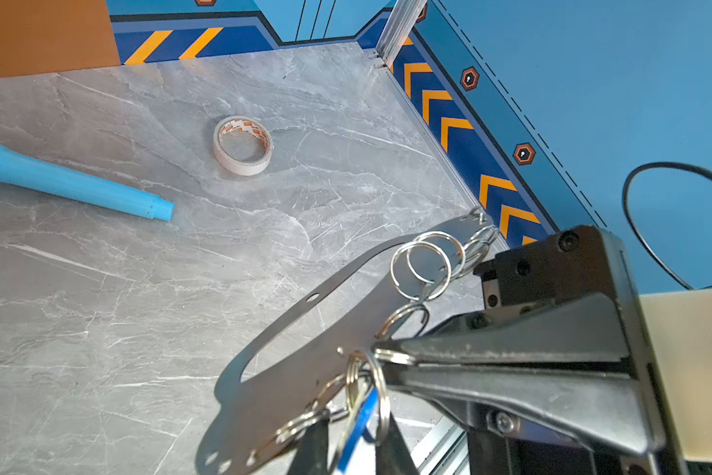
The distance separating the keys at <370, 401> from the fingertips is 0.013 m.
